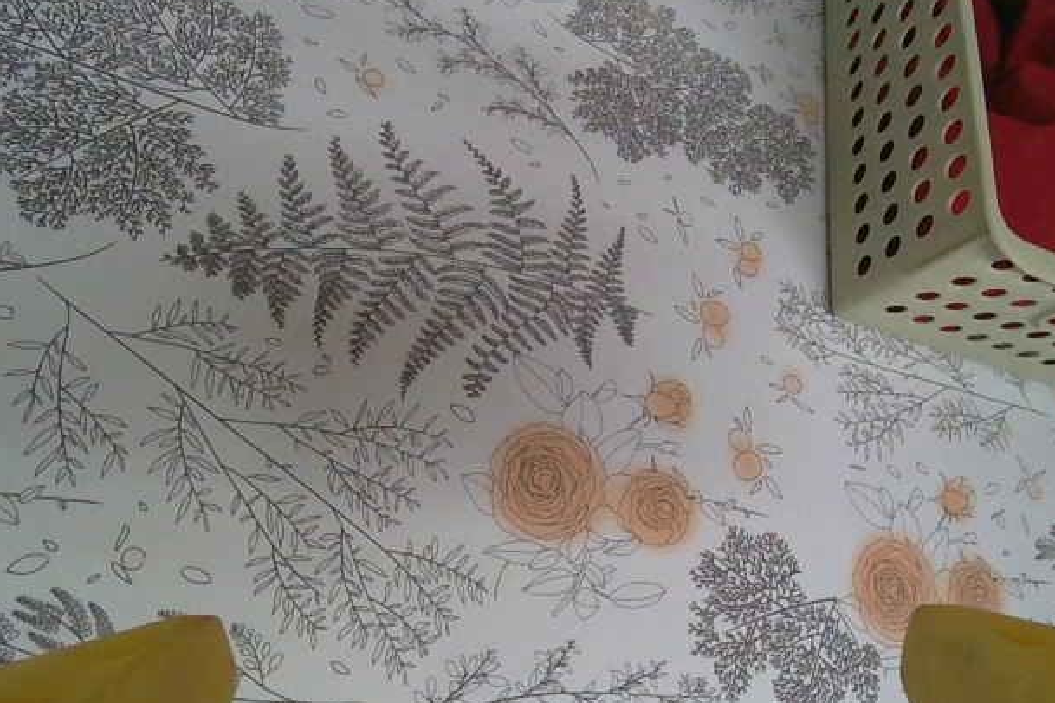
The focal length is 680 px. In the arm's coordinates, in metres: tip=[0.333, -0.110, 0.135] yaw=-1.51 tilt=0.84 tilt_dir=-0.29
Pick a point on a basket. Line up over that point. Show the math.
Basket: at (938, 203)
Where the gripper would land: (421, 632)
Offset right in the image: about 0.161 m
Offset up in the image: about 0.140 m
Image right, in the arm's axes = (cos(yaw), sin(yaw)) = (cos(-1.51), sin(-1.51)) = (0.061, -0.998)
Image up, in the arm's axes = (-sin(yaw), cos(yaw)) = (0.998, 0.061)
Move = offset right * image right + offset up * image up = 0.161 * (0.061, -0.998) + 0.140 * (0.998, 0.061) = (0.150, -0.152) m
New position = tip + move = (0.333, -0.110) + (0.150, -0.152) = (0.483, -0.262) m
Distance to move = sqrt(0.150^2 + (-0.152)^2) = 0.214 m
Already lined up (within 0.02 m)? 0.214 >= 0.02, so no
